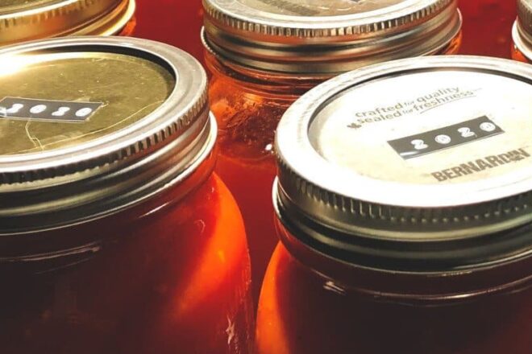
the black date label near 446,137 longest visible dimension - 25 mm
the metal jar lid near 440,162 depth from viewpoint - 303 mm
